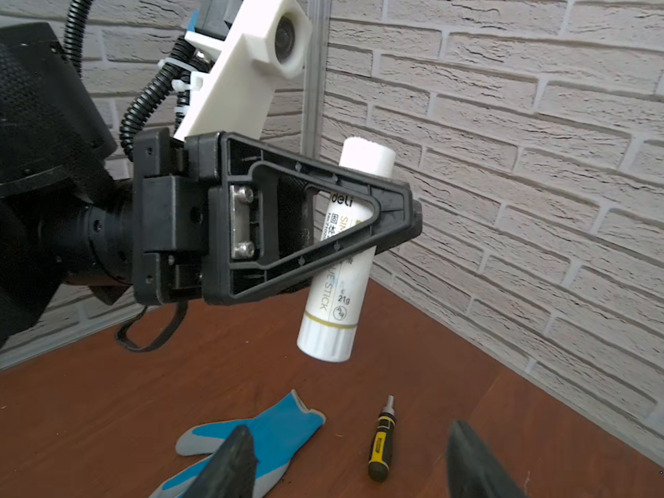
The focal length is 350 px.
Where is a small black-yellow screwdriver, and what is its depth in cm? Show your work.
Location: (382, 446)
Edge pixels: (376, 482), (389, 396)
Span in pixels = √((389 - 376)² + (482 - 396)²) = 87 px
Physical span ≈ 11.4 cm
Distance from the camera = focal length × physical span / span in pixels = 350 × 11.4 / 87 = 45.9 cm
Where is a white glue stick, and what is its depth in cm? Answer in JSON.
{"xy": [330, 310], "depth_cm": 14.8}
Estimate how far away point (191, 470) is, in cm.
40.4
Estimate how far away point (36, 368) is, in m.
0.520
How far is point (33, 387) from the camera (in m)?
0.494
